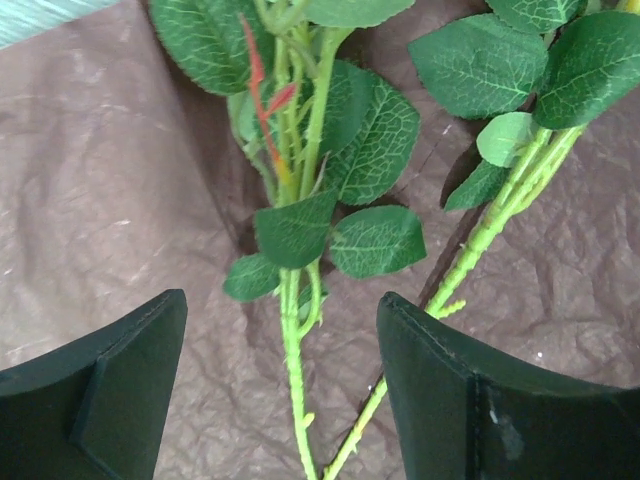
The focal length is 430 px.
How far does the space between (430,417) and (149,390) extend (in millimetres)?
67

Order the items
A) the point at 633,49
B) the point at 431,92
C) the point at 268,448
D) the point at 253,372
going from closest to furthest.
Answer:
the point at 633,49 < the point at 431,92 < the point at 253,372 < the point at 268,448

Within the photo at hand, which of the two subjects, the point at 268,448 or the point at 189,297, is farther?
the point at 268,448

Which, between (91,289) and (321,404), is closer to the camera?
(91,289)

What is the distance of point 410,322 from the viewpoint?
0.362 ft

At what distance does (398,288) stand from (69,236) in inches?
5.43

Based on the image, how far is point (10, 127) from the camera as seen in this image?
0.149 m

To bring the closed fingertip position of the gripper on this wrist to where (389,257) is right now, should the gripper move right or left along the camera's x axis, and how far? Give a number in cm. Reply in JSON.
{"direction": "right", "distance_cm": 4.1}

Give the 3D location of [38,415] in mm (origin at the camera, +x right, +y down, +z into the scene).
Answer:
(-40, 25, 57)

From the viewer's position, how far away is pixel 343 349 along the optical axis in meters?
0.197

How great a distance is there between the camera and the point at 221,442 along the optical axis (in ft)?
0.739

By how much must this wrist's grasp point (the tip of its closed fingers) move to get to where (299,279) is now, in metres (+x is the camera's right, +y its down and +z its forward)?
(0.007, -0.005, 0.013)

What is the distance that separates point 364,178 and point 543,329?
0.108 m

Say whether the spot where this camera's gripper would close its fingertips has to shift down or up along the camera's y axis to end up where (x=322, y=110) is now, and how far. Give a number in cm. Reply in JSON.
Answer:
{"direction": "up", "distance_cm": 5.8}

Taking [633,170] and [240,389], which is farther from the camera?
[240,389]

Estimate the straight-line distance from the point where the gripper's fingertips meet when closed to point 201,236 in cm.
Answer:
4.6

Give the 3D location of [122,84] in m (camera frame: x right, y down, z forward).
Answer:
(-0.068, -0.053, 0.143)

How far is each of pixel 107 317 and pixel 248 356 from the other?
0.067m

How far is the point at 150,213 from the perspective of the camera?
0.167 meters

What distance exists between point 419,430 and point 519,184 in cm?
9.0

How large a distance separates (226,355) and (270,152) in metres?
0.108

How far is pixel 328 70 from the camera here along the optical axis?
121 millimetres

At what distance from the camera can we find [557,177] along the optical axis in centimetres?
16.2

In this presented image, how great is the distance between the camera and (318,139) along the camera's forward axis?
131 millimetres

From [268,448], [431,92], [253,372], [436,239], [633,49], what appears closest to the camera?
[633,49]

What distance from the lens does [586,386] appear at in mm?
67

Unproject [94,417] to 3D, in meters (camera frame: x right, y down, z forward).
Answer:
(-0.041, 0.032, 0.075)
